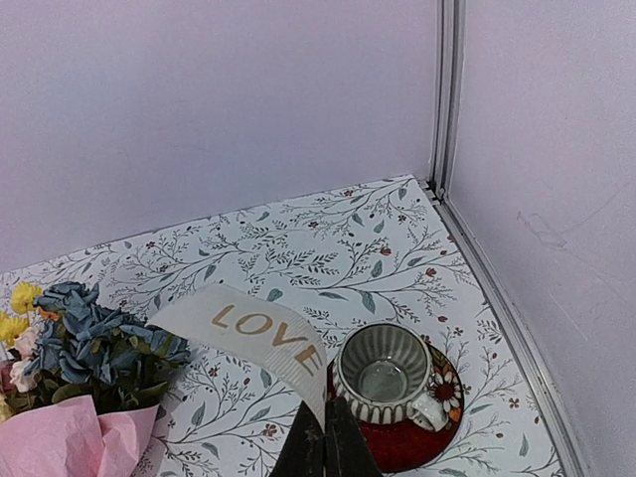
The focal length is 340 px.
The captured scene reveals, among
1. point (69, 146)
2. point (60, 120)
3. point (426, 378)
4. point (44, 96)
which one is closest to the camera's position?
point (426, 378)

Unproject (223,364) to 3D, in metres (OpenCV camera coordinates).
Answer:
(-0.121, 0.161, 0.393)

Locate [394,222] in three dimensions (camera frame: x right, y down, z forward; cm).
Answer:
(11.8, -2.2, 52.5)

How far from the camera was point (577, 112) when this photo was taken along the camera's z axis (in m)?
0.25

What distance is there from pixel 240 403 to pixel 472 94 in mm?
520

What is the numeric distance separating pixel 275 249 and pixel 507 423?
15.73 inches

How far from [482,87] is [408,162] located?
205 mm

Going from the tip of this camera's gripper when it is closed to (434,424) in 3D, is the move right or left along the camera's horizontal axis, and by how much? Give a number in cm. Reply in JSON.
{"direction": "right", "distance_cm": 10.0}

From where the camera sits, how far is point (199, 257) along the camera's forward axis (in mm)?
527

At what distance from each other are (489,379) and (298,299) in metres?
0.27

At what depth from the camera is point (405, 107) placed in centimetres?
50.5

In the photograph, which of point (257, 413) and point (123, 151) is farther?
point (123, 151)

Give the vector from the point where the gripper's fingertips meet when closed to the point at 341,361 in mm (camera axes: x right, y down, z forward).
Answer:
(19, 62, 203)

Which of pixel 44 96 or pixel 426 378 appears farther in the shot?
pixel 44 96

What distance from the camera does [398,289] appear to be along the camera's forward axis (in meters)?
0.44

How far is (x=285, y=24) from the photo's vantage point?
38.6cm

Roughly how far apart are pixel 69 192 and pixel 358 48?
53.9cm

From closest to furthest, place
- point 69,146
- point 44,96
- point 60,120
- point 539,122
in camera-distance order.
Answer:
point 539,122 → point 44,96 → point 60,120 → point 69,146

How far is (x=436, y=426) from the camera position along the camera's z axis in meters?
0.25

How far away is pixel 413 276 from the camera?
0.45m

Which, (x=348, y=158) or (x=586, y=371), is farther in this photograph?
(x=348, y=158)

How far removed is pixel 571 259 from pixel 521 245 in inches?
4.00

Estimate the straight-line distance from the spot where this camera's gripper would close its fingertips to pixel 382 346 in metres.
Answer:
0.26

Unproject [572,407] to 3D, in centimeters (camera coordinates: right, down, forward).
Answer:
(32.0, 21.7, 30.5)

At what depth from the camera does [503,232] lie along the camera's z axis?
44.8 centimetres

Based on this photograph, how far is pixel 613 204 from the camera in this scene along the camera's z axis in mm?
230

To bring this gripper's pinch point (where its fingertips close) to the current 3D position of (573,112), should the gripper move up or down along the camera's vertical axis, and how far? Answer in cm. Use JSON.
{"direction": "up", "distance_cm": 17.4}
